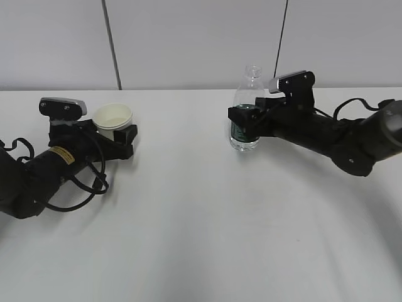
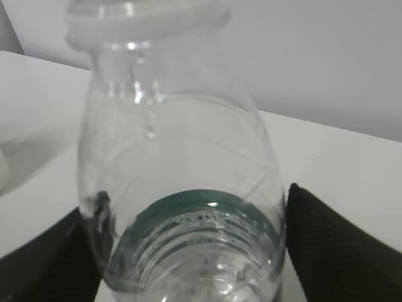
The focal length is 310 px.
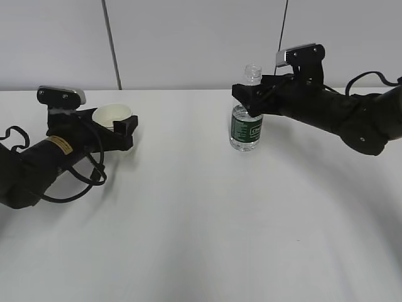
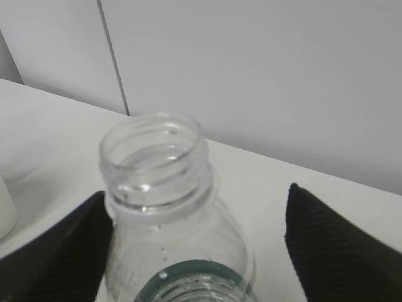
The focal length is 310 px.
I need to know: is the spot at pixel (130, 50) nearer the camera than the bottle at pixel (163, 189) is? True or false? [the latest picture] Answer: False.
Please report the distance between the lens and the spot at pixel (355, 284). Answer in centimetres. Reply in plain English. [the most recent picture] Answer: The depth is 7.2 cm.
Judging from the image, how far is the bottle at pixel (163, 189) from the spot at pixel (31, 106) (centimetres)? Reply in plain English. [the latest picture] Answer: Roughly 33.8 cm in a straight line.
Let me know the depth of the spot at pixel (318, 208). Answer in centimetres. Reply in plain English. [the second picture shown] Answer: Maybe 9.9 cm.
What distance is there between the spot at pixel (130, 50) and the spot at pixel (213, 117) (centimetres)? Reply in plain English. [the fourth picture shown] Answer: That's roughly 14.0 cm.
